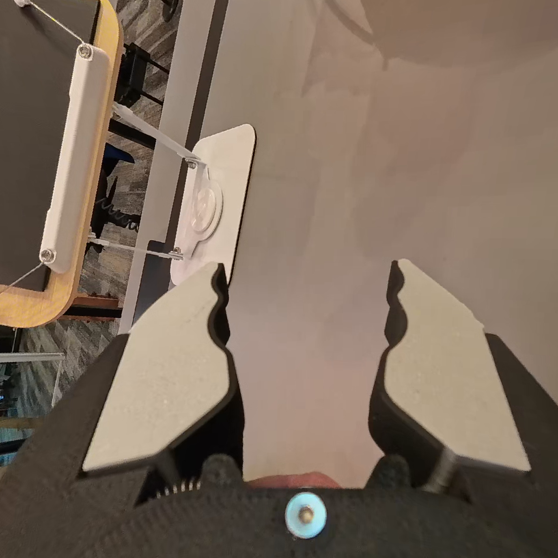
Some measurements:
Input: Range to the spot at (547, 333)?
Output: Approximately 17.3 cm
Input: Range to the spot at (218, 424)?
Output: Approximately 6.9 cm
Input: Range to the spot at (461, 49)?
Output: Approximately 23.6 cm
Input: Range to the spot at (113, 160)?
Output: Approximately 205.2 cm
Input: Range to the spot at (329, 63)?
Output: Approximately 33.9 cm
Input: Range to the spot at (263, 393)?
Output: Approximately 34.4 cm
